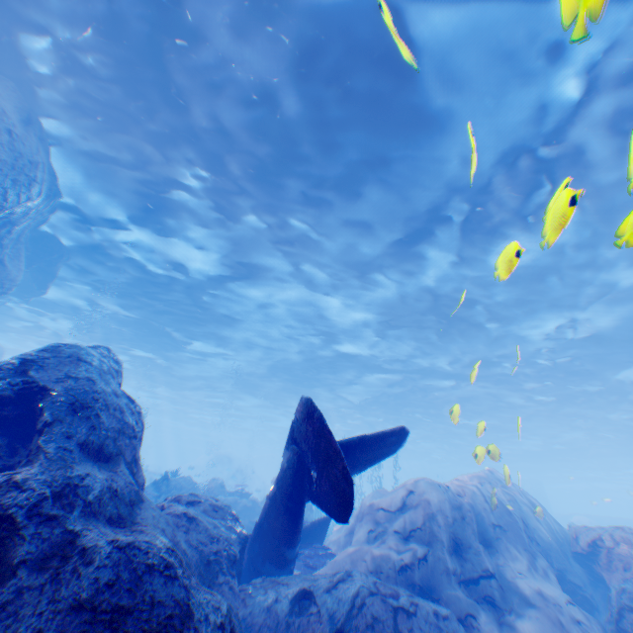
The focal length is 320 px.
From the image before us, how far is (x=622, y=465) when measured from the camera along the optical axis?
132 feet

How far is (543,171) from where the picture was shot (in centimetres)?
1001

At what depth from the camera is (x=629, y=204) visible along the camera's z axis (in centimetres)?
1054

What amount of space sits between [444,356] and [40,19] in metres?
23.4

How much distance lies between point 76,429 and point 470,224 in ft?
42.8

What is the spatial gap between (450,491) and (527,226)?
981cm

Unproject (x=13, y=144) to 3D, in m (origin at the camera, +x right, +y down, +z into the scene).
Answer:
(-8.78, -4.97, 9.17)

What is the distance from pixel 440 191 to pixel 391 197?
169 centimetres

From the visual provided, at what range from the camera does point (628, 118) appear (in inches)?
334

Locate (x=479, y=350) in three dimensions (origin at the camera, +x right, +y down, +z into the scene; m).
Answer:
(10.43, 2.19, 20.28)

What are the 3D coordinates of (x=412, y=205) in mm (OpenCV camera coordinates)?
(3573, -4123, 11727)

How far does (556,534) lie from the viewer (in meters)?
12.5

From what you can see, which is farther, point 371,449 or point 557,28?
point 557,28

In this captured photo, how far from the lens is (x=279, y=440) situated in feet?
197

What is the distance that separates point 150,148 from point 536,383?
89.7 feet

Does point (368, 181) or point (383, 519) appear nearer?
point (383, 519)

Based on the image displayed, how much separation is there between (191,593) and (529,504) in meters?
15.0

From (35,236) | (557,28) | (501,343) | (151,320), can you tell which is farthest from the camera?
(151,320)

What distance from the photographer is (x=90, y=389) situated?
512 cm

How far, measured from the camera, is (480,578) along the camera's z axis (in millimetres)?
7867

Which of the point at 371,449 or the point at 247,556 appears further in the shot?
the point at 247,556

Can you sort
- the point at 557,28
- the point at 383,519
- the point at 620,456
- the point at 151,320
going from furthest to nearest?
1. the point at 620,456
2. the point at 151,320
3. the point at 383,519
4. the point at 557,28

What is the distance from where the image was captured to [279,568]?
6855 mm
